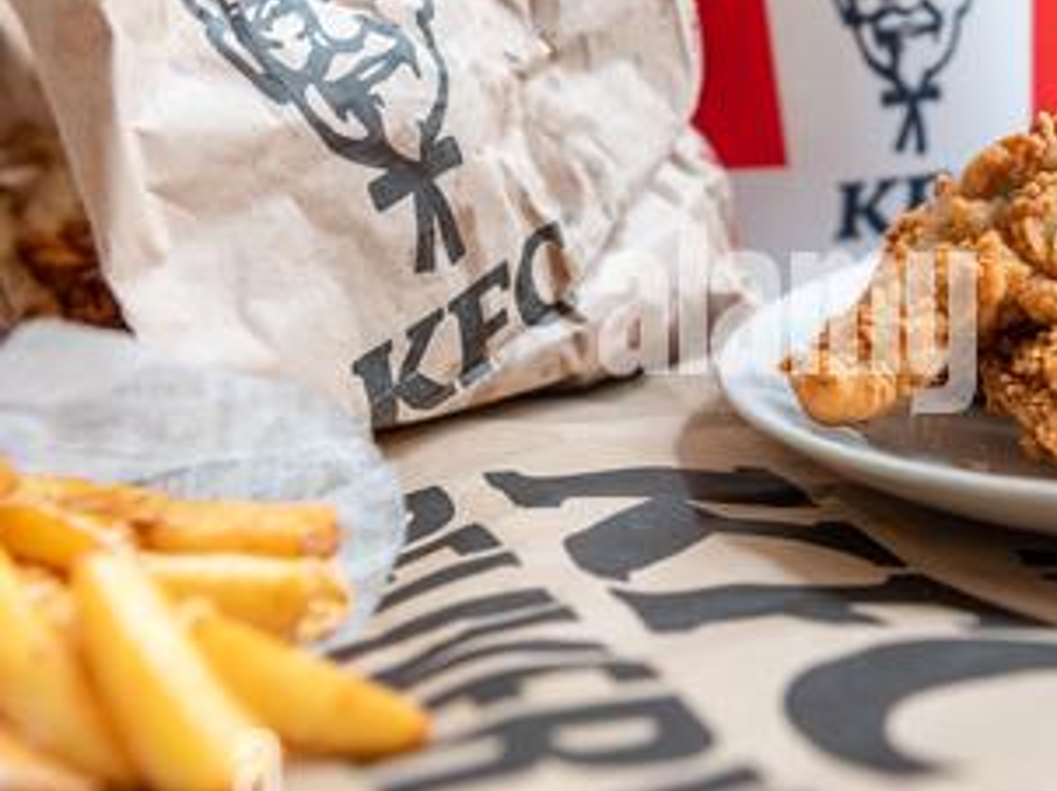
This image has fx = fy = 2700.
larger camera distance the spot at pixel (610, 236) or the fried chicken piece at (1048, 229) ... spot at pixel (610, 236)
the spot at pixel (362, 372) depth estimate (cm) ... 64.1
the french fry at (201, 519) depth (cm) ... 51.9
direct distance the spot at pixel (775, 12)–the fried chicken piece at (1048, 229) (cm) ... 22.0
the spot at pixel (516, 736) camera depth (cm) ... 48.0
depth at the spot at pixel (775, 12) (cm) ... 78.3
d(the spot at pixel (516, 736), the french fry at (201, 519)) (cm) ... 8.4
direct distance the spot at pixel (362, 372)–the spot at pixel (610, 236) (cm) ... 9.6
